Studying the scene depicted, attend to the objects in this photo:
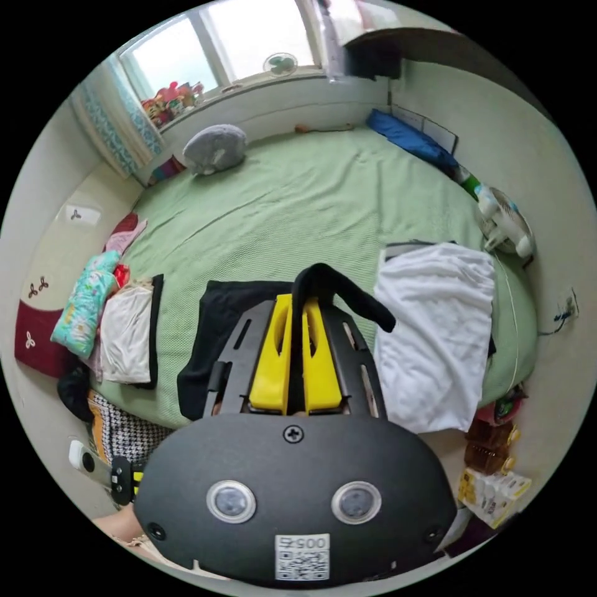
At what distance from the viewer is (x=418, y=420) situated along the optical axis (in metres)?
0.218

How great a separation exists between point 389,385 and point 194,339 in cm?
44.5

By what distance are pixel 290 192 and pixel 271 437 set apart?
0.692 m

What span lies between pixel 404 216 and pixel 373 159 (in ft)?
1.315

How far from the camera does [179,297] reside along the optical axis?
1.539ft

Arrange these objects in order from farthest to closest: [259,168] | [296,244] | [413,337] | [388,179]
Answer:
[259,168] > [388,179] > [296,244] > [413,337]

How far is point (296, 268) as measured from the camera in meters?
0.425

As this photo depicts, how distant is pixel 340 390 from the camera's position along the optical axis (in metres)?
0.064

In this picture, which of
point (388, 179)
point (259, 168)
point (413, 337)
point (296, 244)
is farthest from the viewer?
point (259, 168)

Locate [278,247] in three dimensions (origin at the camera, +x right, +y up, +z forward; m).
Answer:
(-0.060, 0.150, 0.466)

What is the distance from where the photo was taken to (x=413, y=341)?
25.7 cm

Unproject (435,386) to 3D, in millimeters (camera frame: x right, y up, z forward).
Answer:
(231, -145, 222)

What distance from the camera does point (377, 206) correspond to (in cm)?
46.3

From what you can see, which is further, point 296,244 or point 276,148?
point 276,148

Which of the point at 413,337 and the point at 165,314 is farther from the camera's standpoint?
the point at 165,314

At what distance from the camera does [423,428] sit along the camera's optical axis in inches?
8.58

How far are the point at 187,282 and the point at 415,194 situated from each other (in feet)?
2.720

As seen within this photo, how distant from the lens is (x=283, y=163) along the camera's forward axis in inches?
26.99

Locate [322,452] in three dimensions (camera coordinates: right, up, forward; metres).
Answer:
(0.007, -0.046, 0.041)

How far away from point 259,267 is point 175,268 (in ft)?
1.142

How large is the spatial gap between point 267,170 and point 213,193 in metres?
0.289

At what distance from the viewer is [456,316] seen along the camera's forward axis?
0.234 metres

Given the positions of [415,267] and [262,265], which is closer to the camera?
[415,267]
